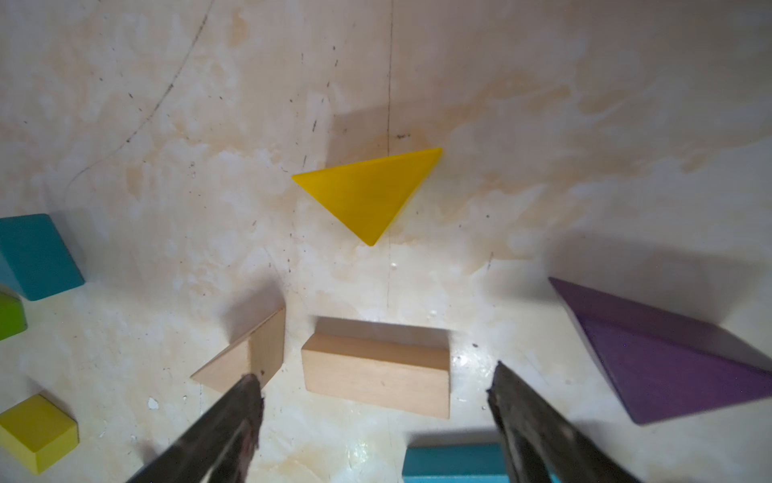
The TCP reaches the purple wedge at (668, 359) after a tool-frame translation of 0.087 m to the right, 0.020 m up and 0.005 m back.
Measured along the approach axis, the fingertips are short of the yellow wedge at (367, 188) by 0.031 m.
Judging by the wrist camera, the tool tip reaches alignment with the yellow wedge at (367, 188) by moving up.
